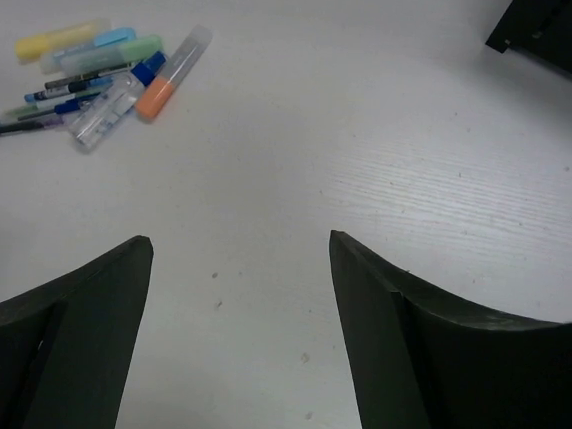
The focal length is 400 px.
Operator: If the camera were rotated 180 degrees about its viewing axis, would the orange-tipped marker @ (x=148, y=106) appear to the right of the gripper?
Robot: yes
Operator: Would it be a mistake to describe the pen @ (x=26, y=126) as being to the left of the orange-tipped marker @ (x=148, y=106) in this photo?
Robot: no
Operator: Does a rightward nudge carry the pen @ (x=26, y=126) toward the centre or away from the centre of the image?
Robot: toward the centre
